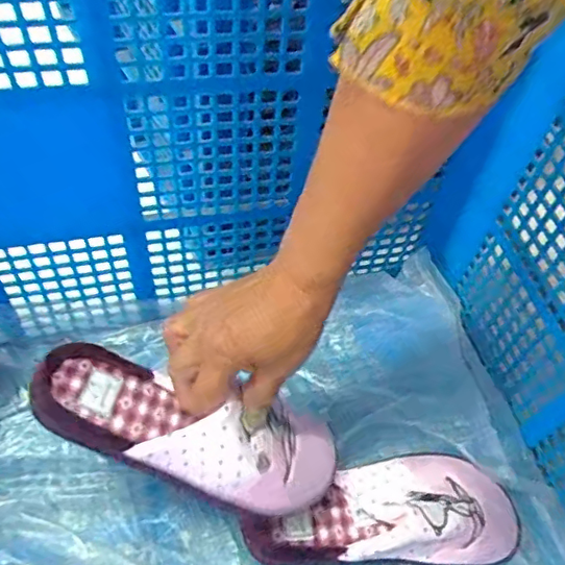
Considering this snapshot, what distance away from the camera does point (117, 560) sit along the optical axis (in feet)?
1.637

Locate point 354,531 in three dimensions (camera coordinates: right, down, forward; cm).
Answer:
(6.3, 21.5, 50.2)

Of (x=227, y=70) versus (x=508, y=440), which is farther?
(x=508, y=440)

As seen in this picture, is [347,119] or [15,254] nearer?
[347,119]

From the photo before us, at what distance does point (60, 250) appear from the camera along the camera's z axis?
0.539m

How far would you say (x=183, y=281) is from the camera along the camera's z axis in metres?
0.611

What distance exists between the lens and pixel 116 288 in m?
0.592

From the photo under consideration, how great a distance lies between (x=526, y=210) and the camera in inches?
20.72

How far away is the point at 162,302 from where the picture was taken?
0.620 m

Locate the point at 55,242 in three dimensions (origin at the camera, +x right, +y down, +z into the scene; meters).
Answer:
(-0.206, -0.037, 0.530)

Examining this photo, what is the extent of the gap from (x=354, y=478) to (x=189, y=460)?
18.0cm

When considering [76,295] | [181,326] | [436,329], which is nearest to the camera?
[181,326]

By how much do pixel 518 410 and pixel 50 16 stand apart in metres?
0.530

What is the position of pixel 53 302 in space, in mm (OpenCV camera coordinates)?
(-228, 20, 581)

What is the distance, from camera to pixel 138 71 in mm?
421

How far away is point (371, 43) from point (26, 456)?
0.469 metres

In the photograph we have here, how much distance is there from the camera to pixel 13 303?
1.868ft

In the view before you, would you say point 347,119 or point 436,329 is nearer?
point 347,119

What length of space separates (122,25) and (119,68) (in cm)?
3.5

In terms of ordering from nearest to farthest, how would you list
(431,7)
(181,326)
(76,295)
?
(431,7), (181,326), (76,295)

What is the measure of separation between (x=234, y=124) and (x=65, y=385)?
24.3 cm

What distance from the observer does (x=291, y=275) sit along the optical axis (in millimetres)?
362

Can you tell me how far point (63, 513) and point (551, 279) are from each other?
1.549 feet
